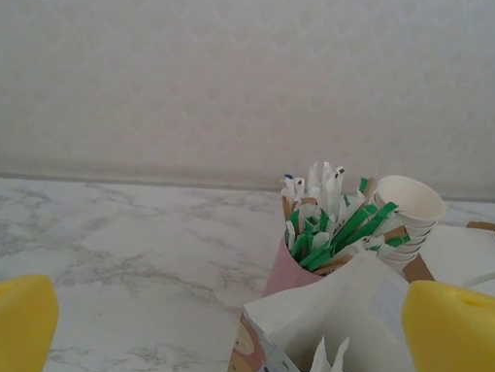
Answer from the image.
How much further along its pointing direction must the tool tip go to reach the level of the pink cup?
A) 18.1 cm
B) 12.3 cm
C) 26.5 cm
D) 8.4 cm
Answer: C) 26.5 cm
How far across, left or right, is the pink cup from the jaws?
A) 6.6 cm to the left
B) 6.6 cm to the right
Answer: B) 6.6 cm to the right
